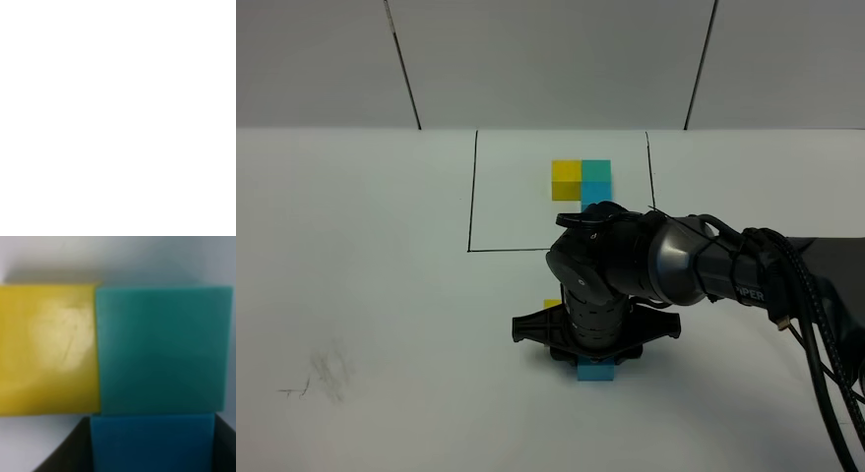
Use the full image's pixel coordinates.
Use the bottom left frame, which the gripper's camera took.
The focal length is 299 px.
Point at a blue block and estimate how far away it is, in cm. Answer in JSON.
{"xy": [153, 443], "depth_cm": 10.1}
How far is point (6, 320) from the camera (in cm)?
8.6
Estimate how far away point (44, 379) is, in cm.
9.0
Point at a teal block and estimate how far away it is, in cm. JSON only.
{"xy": [163, 349], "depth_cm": 9.1}
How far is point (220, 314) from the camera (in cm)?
8.9
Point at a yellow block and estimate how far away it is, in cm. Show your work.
Location: (37, 349)
Edge pixels: (37, 285), (39, 414)
Size in the image = √((39 - 37)² + (414 - 285)²) = 129 px
True size ≈ 3.9 cm
Depth = focal length × true size / size in the image = 299 × 3.9 / 129 = 9.0 cm
